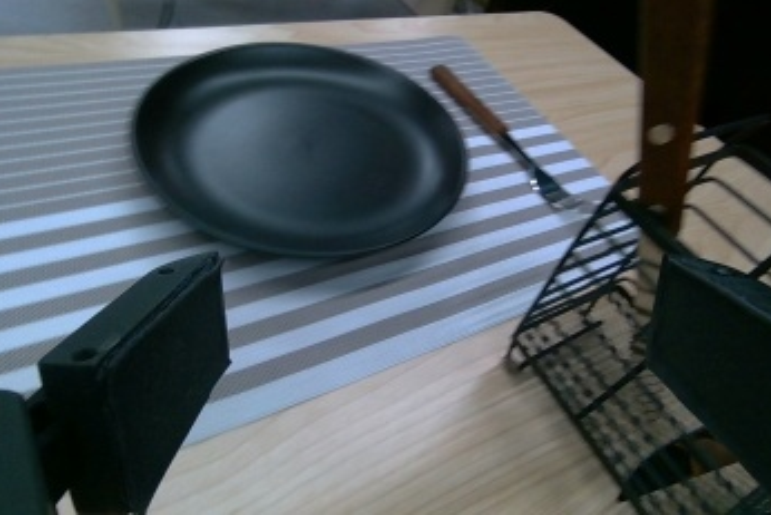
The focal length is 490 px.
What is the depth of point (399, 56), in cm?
44.6
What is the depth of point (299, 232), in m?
0.28
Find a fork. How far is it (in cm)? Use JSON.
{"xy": [502, 123], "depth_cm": 39.7}
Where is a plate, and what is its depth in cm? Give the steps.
Pixel: (297, 141)
Opposite edges: (133, 139), (466, 162)
Span in pixels = √((466 − 133)² + (162 − 139)²) = 334 px
Actual span ≈ 20.5 cm
Distance = focal length × actual span ÷ span in pixels = 490 × 20.5 ÷ 334 = 30.1 cm
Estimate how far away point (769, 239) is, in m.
0.39
